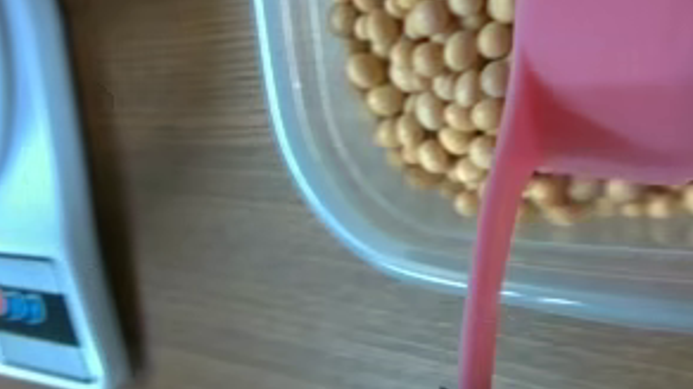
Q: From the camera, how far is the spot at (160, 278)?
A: I'd estimate 317 mm.
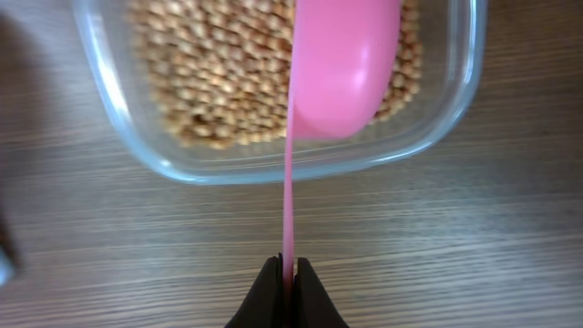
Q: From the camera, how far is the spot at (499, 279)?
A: I'd estimate 243 mm.
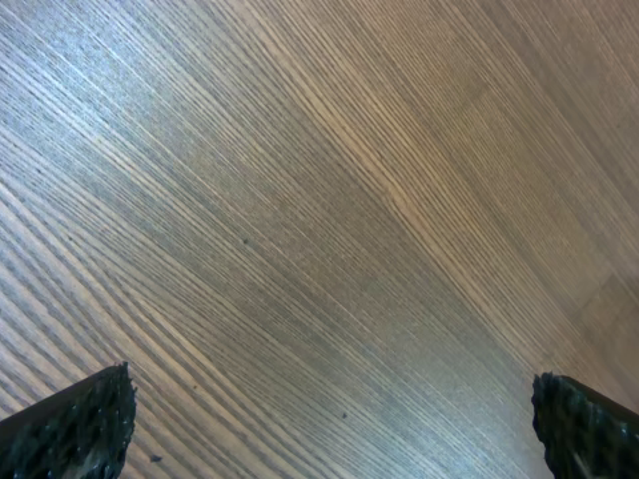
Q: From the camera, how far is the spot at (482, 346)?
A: I'd estimate 260 mm.
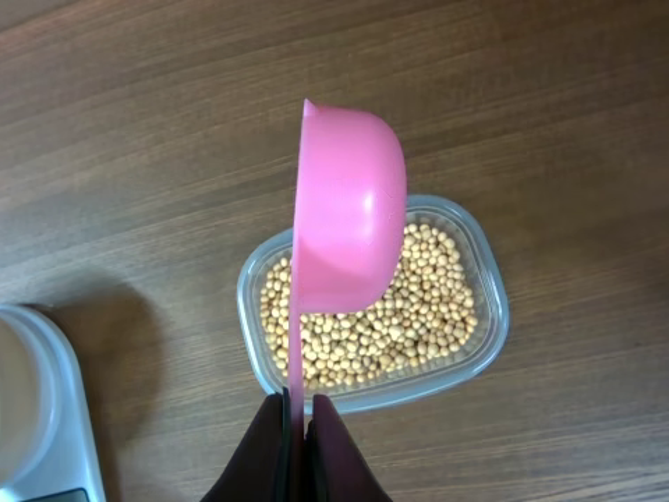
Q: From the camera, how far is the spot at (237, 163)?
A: I'd estimate 375 mm.
